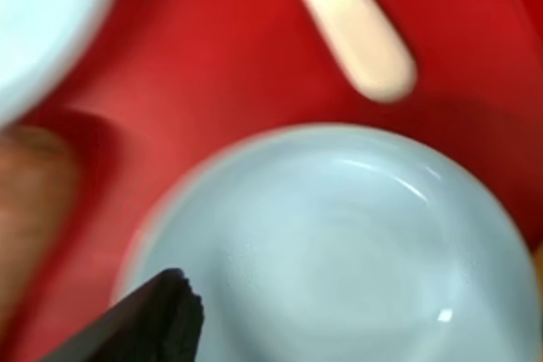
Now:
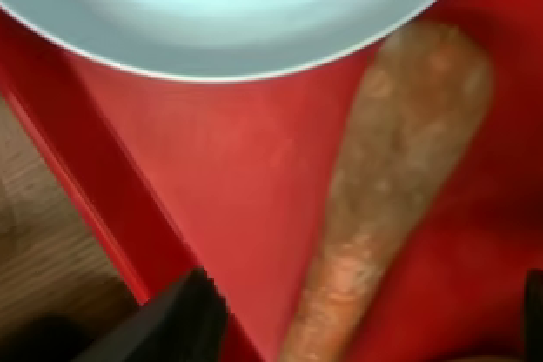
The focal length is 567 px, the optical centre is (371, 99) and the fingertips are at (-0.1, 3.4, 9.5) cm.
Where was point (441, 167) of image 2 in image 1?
[19, 248]
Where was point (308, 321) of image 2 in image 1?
out of view
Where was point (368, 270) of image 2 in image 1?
out of view
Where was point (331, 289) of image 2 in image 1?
out of view
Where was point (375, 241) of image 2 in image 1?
out of view
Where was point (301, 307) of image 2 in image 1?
out of view
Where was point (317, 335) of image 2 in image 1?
out of view
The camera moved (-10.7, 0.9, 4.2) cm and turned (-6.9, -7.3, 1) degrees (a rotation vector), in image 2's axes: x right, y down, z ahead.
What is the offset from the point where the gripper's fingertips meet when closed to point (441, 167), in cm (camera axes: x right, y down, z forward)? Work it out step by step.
Same point in image 1: (19, 248)
Lens distortion: small
With the camera's turn undone = (19, 248) rotated by (6.9, 7.3, -1) degrees = (121, 175)
Parallax in x = 121 - 441 = -320 px
Pixels from centre = 121 - 371 = -250 px
Depth = (focal length · move right - pixels from centre · move ahead) / parallax = (567 · (-10.7) - (-250) · 4.2) / (-320) = (-6066.9 - (-1050)) / (-320) = -5016.9 / (-320) = 15.7 cm
Right of the camera = (x - centre x) · depth / focal length = (441 - 371) · 15.7 / 567 = 1.9 cm
Down from the camera = (y - centre y) · depth / focal length = (167 - 99) · 15.7 / 567 = 1.9 cm
From the fingertips = (right, down, depth) - fingertips = (1.9, 1.9, 15.7) - (-0.1, 3.4, 9.5) = (2.0, -1.5, 6.2) cm
If I closed now, would that point be between the fingertips? no
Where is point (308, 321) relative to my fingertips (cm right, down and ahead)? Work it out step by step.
Same point in image 1: out of view, so can't triangulate
Depth by eye ≈ 16.7 cm
Right of the camera = (x - centre x) · depth / focal length = (308 - 371) · 16.7 / 567 = -1.9 cm
Down from the camera = (y - centre y) · depth / focal length = (321 - 99) · 16.7 / 567 = 6.5 cm
From the fingertips = (right, down, depth) - fingertips = (-1.9, 6.5, 16.7) - (-0.1, 3.4, 9.5) = (-1.8, 3.1, 7.2) cm
If I closed now, would that point be between the fingertips? no
